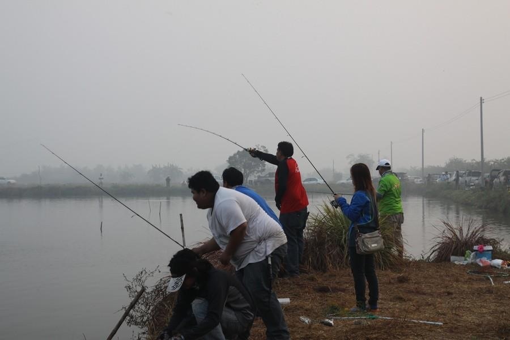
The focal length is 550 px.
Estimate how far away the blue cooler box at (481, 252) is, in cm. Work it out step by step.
Endpoints: (473, 252), (492, 252)
Real size ≈ 31.6 cm
Size in pixels = 492 - 473 = 19 px
Depth = focal length * real size / size in pixels = 550 * 31.6 / 19 = 914.7 cm
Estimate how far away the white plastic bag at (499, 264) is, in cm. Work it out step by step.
Endpoints: (490, 263), (507, 263)
Real size ≈ 26.9 cm
Size in pixels = 507 - 490 = 17 px
Depth = focal length * real size / size in pixels = 550 * 26.9 / 17 = 870.3 cm
